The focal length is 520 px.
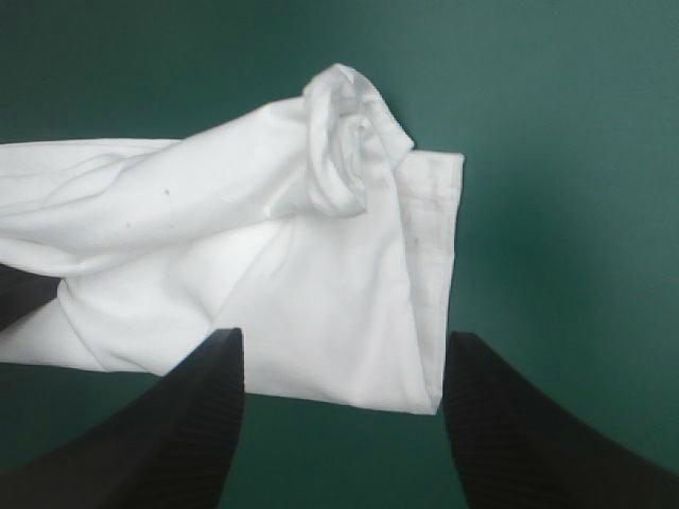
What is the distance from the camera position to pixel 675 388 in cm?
22.1

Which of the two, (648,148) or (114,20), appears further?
(114,20)

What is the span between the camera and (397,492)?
0.26m

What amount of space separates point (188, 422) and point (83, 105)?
28.0cm

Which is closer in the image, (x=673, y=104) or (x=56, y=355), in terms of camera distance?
(x=673, y=104)

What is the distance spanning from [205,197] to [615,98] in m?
0.18

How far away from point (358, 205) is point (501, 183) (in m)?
0.07

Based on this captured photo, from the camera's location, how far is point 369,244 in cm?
25.0

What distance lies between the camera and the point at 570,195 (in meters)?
0.23

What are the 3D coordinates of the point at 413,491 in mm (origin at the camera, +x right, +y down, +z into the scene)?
(37, 129, 260)

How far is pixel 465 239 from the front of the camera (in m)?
0.24

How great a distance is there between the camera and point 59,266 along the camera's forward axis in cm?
29.3

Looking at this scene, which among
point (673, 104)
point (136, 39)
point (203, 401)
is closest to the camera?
point (203, 401)

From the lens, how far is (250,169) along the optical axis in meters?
0.23

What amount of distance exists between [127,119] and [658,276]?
278 millimetres

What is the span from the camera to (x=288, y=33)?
267 millimetres

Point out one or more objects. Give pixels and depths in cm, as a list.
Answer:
- T-shirt (266, 266): 25.8 cm

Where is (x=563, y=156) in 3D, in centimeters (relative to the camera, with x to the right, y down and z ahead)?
(9.8, -3.2, 22.9)
